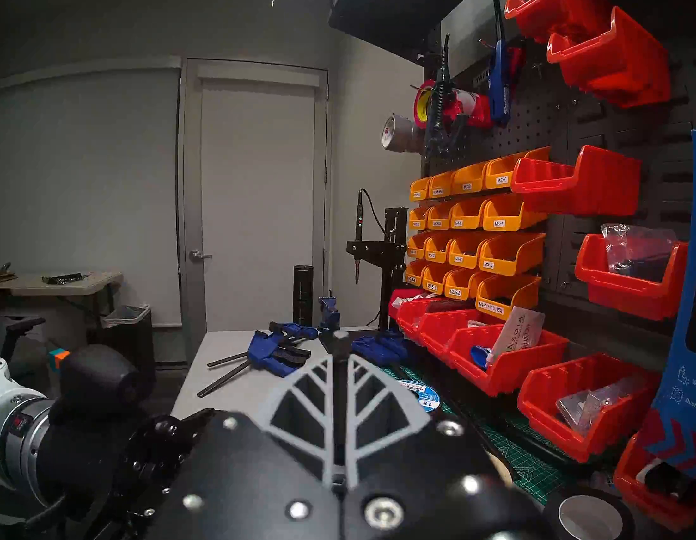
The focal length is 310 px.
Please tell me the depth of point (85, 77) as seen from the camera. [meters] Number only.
1.81
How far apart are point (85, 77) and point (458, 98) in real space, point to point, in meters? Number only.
2.70
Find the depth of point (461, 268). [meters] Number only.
0.69
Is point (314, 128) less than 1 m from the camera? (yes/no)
no
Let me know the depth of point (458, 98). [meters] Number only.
0.59
